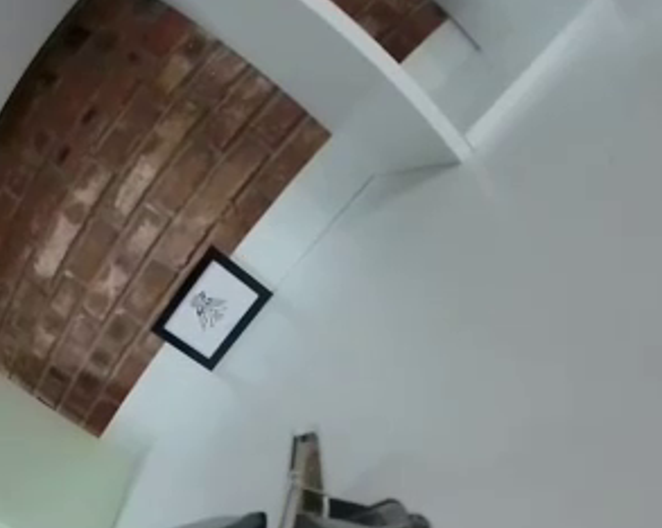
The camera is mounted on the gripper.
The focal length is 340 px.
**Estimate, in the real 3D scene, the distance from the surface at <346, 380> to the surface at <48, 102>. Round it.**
25 inches.

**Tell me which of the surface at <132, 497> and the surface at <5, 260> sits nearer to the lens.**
The surface at <132, 497>.

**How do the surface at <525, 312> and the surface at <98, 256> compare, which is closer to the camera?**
The surface at <525, 312>.

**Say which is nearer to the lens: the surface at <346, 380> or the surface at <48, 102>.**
The surface at <346, 380>.

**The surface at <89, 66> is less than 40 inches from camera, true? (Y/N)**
Y.

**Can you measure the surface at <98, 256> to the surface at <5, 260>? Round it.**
7 inches.

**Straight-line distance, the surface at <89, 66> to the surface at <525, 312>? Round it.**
26 inches.

